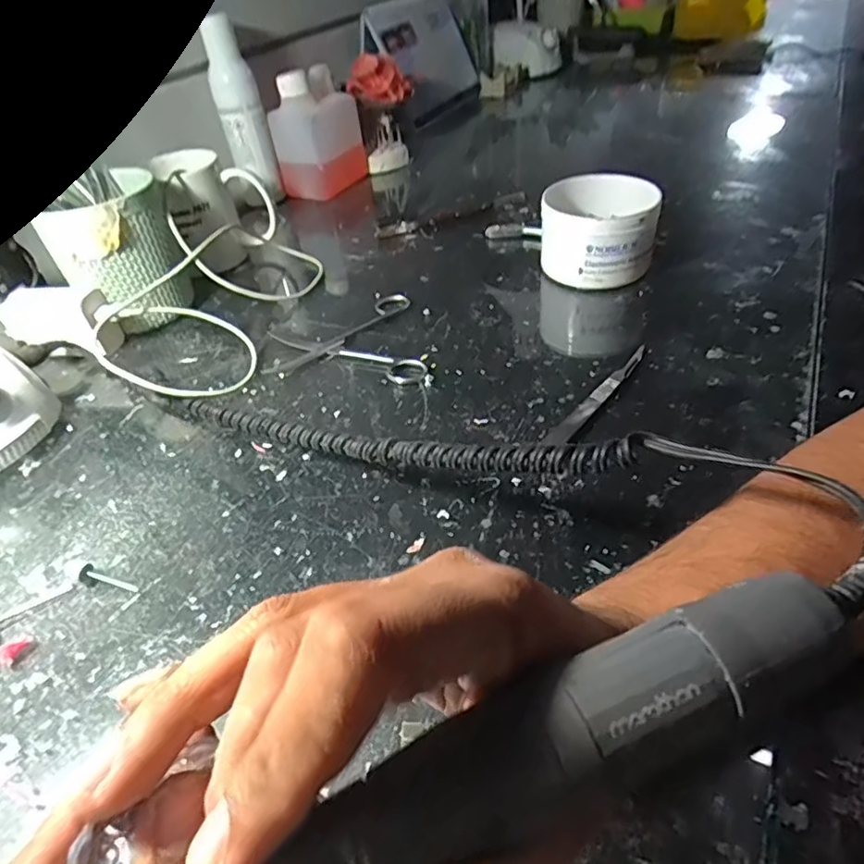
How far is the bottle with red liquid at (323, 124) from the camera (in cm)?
70.3
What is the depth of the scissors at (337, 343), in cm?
45.7
